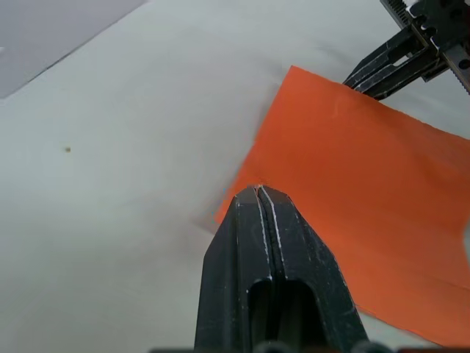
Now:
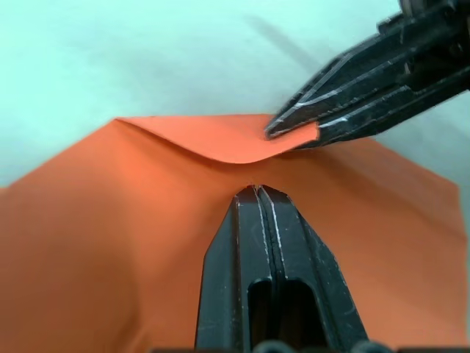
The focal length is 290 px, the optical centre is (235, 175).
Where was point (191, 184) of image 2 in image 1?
hidden
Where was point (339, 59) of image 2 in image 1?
moved
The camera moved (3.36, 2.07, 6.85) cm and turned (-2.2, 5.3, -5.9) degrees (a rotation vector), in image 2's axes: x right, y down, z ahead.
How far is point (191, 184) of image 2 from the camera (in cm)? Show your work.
In image 1: hidden, so can't triangulate
Depth by eye ≈ 10.1 cm
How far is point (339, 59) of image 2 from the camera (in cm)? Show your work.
In image 1: it moved, so can't triangulate
Depth by eye ≈ 9.9 cm
